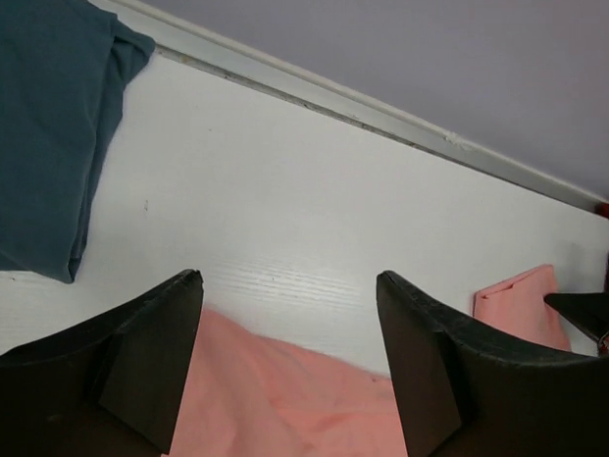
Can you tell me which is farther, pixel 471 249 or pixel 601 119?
pixel 471 249

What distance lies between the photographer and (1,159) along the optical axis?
23.0 cm

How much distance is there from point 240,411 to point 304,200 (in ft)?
0.646

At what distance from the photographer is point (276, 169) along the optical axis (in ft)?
1.179

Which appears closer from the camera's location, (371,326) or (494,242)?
(371,326)

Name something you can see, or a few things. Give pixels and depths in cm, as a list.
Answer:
- pink sleeve [523,306]: 50.6 cm

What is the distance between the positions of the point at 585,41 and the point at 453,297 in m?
0.280

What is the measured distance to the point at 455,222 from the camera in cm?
46.2

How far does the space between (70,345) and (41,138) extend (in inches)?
8.56

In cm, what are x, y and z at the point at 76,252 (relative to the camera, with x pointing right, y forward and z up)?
(-15.9, 26.5, -1.7)

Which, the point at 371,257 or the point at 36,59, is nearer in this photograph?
the point at 36,59

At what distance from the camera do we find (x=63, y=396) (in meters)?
0.064

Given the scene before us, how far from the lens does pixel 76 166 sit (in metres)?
0.249

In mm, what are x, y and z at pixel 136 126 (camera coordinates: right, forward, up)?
(-134, 307, 81)

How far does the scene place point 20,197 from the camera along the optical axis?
23.0 cm

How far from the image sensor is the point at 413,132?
0.442m

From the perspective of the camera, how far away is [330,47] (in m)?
0.333
